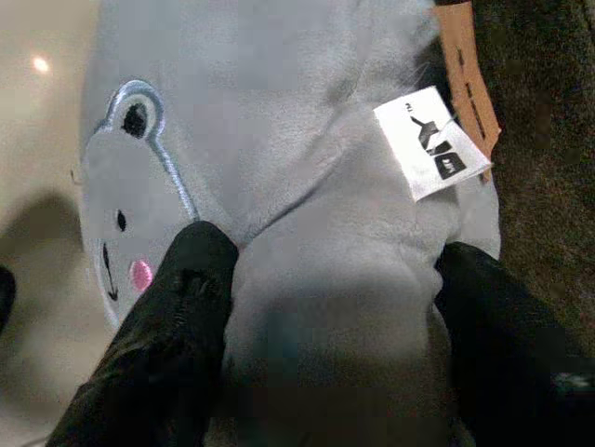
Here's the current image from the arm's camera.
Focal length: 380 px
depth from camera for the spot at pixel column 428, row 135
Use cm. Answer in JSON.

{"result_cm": 8.8}

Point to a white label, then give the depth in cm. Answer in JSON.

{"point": [432, 140], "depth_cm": 8.8}

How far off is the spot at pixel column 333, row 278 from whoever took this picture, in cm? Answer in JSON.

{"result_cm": 6.8}

